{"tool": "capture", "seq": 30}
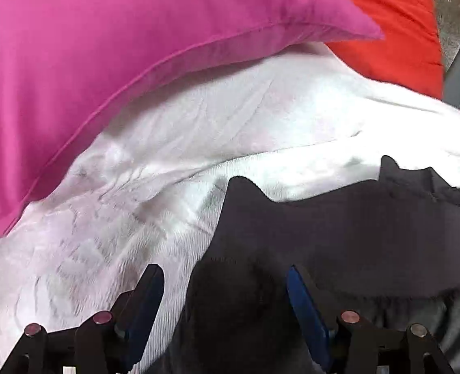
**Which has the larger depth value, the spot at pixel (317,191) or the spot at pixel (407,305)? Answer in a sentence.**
The spot at pixel (317,191) is more distant.

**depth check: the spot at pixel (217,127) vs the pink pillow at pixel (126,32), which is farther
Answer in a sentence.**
My answer is the spot at pixel (217,127).

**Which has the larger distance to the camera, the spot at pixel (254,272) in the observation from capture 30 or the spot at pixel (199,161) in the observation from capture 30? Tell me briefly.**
the spot at pixel (199,161) in the observation from capture 30

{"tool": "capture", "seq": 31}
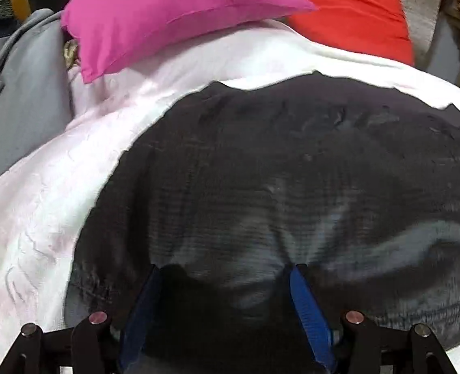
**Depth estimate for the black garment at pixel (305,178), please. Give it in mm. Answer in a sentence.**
Its depth is about 132 millimetres.

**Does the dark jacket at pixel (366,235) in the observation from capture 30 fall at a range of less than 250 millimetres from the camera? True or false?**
True.

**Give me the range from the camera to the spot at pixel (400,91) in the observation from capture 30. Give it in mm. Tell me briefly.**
328 millimetres from the camera.

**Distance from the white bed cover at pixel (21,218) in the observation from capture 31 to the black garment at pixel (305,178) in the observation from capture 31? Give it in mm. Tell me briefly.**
roughly 271 millimetres

